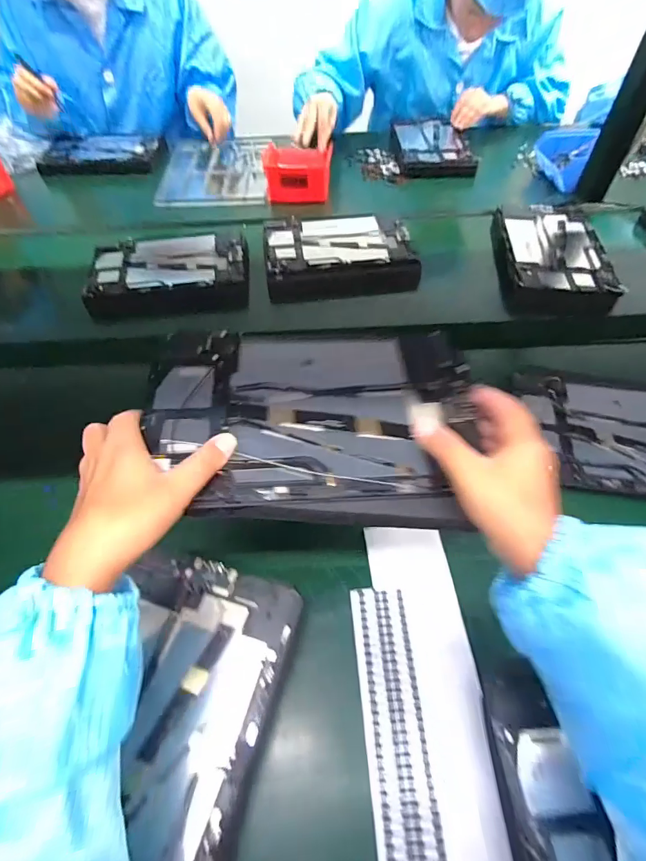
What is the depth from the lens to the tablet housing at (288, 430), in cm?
31.1
